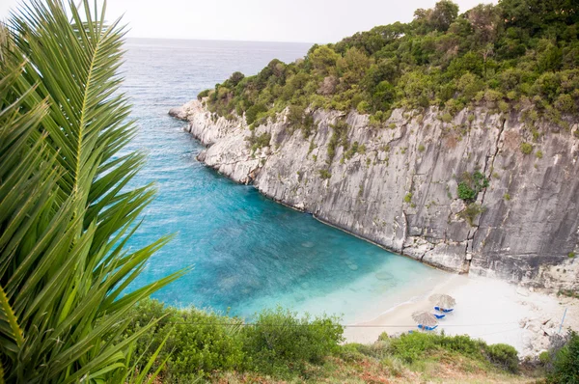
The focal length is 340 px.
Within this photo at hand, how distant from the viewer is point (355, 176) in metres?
28.6

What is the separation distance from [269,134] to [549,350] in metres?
27.4

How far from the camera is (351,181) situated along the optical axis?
2872 centimetres

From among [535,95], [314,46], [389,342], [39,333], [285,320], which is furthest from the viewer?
[314,46]

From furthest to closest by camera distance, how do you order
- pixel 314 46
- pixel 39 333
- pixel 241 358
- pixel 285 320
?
1. pixel 314 46
2. pixel 285 320
3. pixel 241 358
4. pixel 39 333

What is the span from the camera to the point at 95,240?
1.92 meters

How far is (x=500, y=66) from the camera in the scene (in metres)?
25.5

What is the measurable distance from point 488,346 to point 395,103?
18580 mm

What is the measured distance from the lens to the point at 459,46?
94.5ft

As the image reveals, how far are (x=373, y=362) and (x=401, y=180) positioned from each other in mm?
16169

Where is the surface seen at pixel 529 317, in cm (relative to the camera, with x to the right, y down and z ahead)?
(1330, 698, 1902)

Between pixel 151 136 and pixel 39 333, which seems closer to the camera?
pixel 39 333

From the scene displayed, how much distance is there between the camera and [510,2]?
2900 cm

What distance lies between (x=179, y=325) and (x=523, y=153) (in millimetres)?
22884

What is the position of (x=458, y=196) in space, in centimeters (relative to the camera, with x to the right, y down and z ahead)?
(1188, 30, 2405)

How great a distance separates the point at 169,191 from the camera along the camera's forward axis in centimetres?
3334

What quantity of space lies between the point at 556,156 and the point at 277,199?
2134 cm

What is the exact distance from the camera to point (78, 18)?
235cm

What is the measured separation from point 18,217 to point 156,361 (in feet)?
32.4

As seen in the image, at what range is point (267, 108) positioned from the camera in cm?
3844

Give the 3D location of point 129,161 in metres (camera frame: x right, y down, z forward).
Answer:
(-1.09, -0.21, 2.34)

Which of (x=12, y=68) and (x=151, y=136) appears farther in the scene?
(x=151, y=136)

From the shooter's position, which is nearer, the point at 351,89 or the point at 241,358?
the point at 241,358
